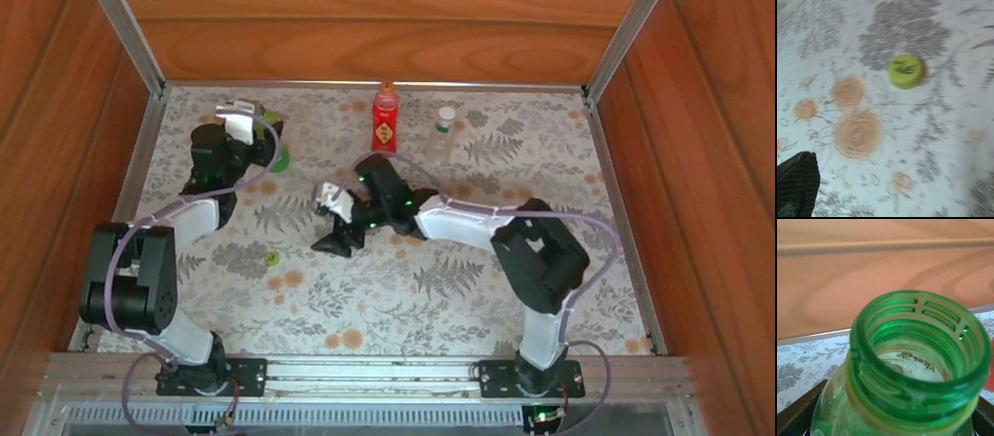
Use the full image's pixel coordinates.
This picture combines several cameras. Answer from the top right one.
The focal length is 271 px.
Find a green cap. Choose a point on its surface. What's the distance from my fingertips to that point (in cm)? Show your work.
Where the fingertips would meet: pixel (927, 162), depth: about 9.6 cm
Green cap: pixel (906, 71), depth: about 23.1 cm
Ahead = object depth - fingertip depth = 23.1 - 9.6 = 13.5 cm
Right of the fingertips: about -1.5 cm
Down from the fingertips: about -3.2 cm
Straight-line distance = sqrt(ahead^2 + right^2 + down^2) = sqrt(13.5^2 + (-1.5)^2 + (-3.2)^2) = 14.0 cm
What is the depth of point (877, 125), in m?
0.22
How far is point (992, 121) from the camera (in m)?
0.21
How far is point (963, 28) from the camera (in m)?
0.26
